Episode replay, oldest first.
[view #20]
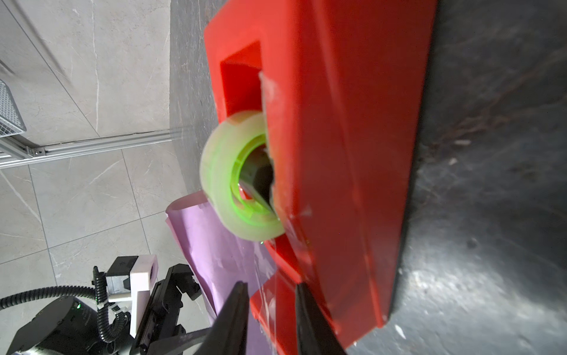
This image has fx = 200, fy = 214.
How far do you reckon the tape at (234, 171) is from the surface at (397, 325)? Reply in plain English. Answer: My estimate is 12.8 cm.
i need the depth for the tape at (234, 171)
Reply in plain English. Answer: It's 7.2 cm away.
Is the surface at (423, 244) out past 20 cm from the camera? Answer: No
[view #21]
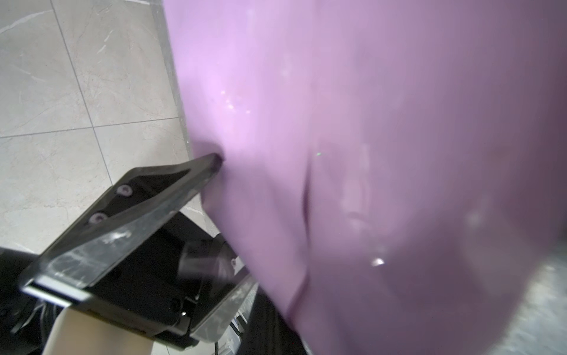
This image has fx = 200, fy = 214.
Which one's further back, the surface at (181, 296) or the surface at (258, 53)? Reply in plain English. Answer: The surface at (181, 296) lies farther out.
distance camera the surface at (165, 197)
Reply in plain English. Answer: It's 8.8 cm away.
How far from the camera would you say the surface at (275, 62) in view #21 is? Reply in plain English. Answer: Close to 3.8 cm.
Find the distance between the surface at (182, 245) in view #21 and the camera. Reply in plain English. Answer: The camera is 14.3 cm from the surface at (182, 245) in view #21.
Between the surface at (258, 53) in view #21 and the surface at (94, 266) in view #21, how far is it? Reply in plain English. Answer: Around 10.7 cm.
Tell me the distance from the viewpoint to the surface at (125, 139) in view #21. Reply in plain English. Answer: 50.0 cm from the camera.
